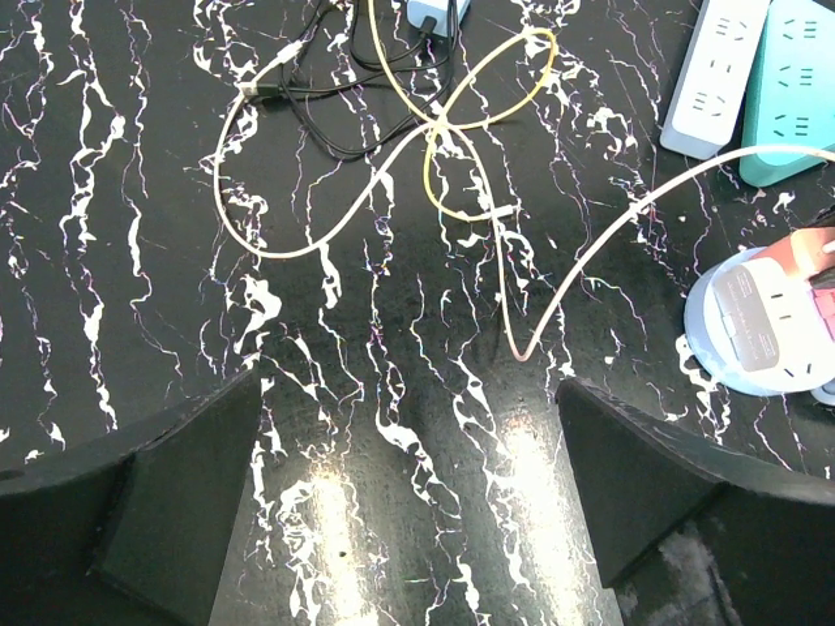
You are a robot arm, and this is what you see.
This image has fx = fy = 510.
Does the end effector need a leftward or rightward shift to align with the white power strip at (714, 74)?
right
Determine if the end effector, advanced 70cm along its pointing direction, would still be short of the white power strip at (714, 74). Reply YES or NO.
NO
